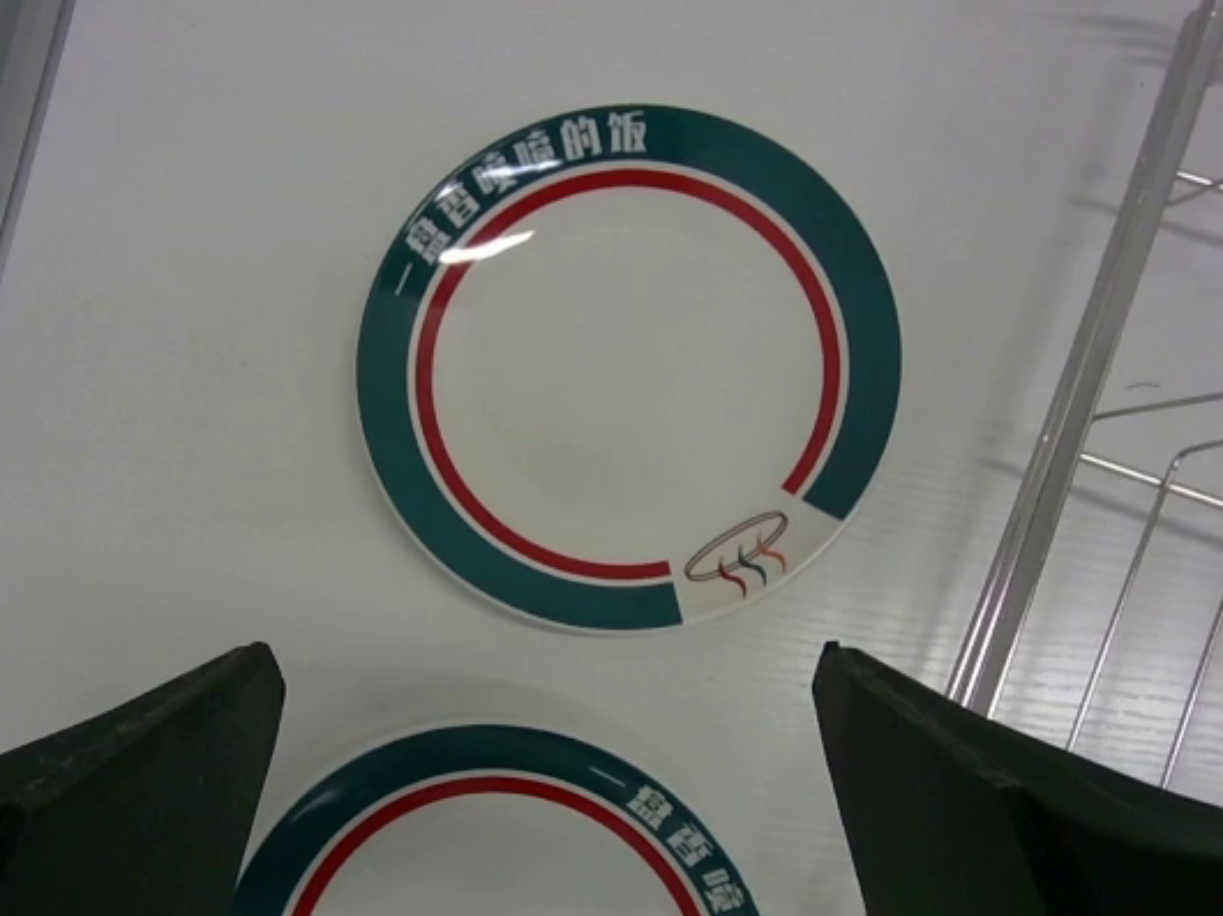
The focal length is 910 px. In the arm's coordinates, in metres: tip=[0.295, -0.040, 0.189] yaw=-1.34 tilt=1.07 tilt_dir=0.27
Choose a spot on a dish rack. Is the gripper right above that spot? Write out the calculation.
Dish rack: pixel (1129, 393)
Where the gripper would land: (605, 706)
Offset right in the picture ≈ 0.193 m
Offset up in the picture ≈ 0.109 m
Picture right, in the arm's axes = (cos(yaw), sin(yaw)) = (cos(-1.34), sin(-1.34)) = (0.229, -0.973)
Picture up, in the arm's axes = (-sin(yaw), cos(yaw)) = (0.973, 0.229)
Move = offset right × picture right + offset up × picture up = 0.193 × (0.229, -0.973) + 0.109 × (0.973, 0.229) = (0.150, -0.163) m
New position = tip + move = (0.295, -0.040) + (0.150, -0.163) = (0.445, -0.203) m
Distance to move = √(0.150² + (-0.163)²) = 0.222 m
Lined up (within 0.02 m)? 0.222 ≥ 0.02, so no
